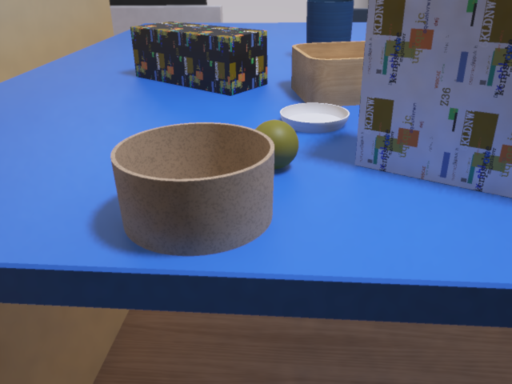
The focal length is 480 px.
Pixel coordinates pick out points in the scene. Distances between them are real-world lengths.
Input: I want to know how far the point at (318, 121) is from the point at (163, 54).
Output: 27.3 cm
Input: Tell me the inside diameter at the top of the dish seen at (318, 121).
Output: 6.9 cm
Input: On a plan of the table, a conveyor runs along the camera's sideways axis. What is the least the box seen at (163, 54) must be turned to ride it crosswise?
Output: 51°
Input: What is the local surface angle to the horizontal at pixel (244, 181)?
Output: 89°
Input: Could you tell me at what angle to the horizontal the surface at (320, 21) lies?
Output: 89°
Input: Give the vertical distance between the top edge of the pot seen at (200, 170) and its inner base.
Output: 4.7 cm
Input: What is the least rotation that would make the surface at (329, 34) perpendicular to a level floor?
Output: 1°
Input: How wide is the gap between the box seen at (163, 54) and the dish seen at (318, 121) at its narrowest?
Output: 11.3 cm
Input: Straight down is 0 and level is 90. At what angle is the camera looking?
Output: 64°
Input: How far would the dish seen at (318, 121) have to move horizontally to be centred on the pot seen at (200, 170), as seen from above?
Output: 21.9 cm
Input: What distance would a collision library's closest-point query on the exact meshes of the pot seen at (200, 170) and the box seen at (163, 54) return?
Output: 26.0 cm
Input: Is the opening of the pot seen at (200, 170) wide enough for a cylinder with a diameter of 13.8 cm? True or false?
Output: false
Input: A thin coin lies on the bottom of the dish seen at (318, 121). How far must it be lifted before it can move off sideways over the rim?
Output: 1.0 cm
